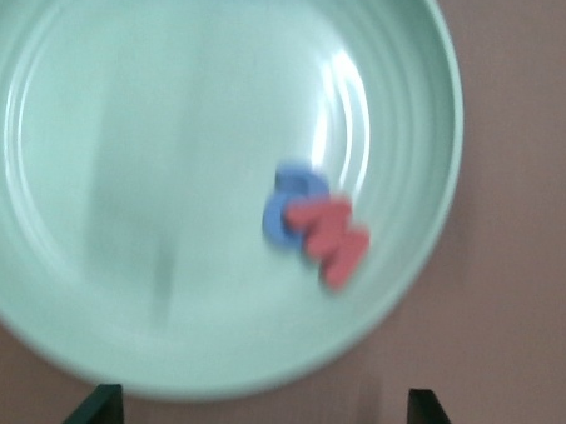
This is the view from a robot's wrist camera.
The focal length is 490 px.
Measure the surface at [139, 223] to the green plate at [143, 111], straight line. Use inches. 1.8
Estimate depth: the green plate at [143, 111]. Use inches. 8.0
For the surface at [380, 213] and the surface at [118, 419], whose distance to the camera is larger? surface at [380, 213]
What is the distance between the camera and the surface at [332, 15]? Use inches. 7.8
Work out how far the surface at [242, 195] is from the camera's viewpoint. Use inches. 7.8
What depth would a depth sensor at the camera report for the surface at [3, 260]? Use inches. 7.4
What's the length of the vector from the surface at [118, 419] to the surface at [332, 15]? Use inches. 6.6
